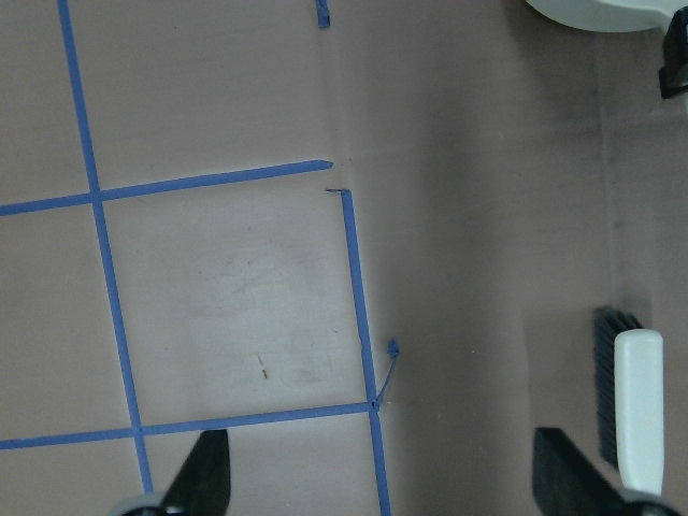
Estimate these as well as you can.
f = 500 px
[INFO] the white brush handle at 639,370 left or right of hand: right
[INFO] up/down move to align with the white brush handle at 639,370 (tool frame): down 6 centimeters
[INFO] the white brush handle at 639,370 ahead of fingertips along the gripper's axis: 25 centimeters
